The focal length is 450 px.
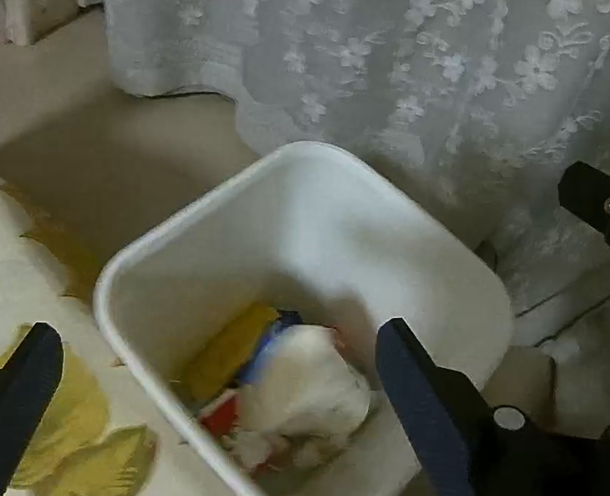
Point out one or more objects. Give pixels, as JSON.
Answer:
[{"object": "bin", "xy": [462, 238]}]

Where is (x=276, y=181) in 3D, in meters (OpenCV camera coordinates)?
(-0.022, -0.053, 0.353)

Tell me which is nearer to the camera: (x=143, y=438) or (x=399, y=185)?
(x=143, y=438)

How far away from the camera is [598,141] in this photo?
40.1 centimetres

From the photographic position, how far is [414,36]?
45.5 centimetres

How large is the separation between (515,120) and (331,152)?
17.2 centimetres

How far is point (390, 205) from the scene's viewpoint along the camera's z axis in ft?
1.11

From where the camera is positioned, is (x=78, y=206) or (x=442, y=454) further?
(x=78, y=206)

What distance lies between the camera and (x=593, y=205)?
5.26 inches

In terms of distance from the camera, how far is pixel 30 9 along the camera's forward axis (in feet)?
2.33

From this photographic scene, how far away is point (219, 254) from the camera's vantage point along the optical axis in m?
0.36

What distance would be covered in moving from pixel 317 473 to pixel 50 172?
57.4cm

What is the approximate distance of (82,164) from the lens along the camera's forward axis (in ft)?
2.06

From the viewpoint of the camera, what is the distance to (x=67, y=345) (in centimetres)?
23.6

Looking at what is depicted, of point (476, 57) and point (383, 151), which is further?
point (383, 151)

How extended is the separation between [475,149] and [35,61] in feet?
2.78

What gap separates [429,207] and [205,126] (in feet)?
1.25

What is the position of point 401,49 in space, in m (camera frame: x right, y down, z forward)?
(0.118, -0.221, 0.467)
